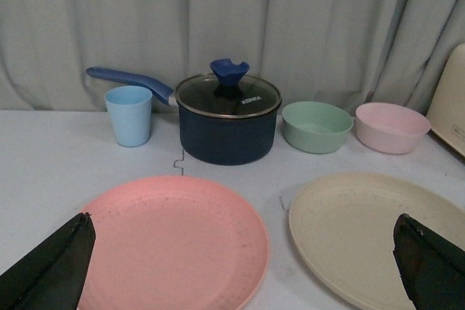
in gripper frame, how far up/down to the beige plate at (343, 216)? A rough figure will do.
The gripper should go 10in down.

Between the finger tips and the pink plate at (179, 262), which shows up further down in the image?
In the image, the pink plate at (179, 262) appears further down.

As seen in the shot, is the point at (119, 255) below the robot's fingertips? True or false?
True.

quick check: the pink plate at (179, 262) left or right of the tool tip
Left.

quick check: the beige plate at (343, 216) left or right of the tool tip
Right.

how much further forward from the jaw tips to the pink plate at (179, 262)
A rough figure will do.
8in ahead.

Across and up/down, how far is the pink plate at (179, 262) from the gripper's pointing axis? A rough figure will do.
Move the gripper 1in left and 10in down.

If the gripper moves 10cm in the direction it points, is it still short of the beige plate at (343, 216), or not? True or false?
true

